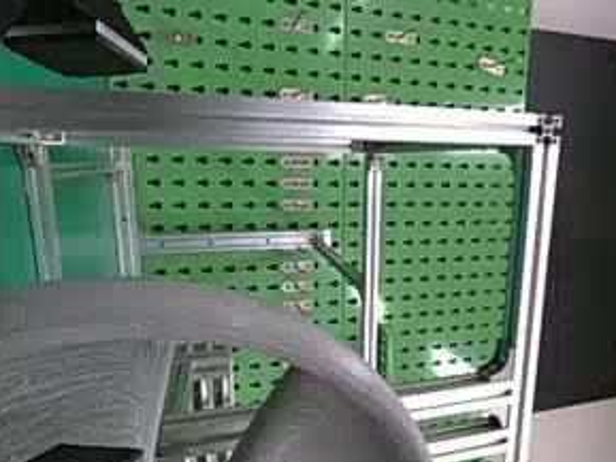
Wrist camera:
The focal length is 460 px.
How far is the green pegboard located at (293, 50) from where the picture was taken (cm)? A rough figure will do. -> 104 cm
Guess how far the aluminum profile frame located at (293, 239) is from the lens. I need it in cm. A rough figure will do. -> 108 cm
